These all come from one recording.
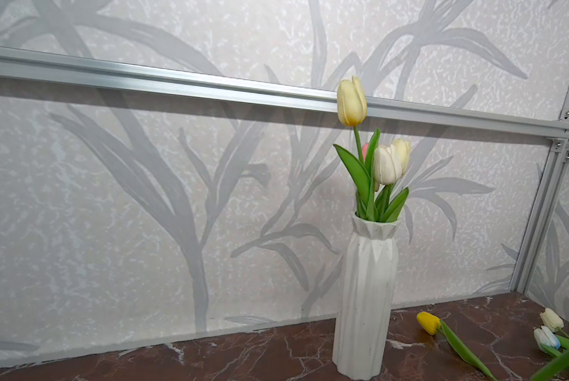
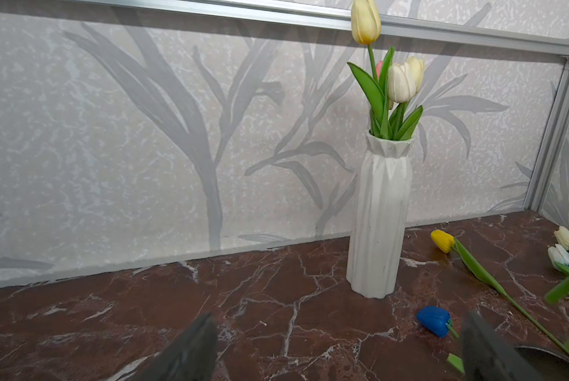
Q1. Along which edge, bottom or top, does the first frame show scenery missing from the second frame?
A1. top

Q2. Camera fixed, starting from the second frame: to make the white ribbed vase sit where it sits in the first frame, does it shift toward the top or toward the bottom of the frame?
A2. toward the bottom

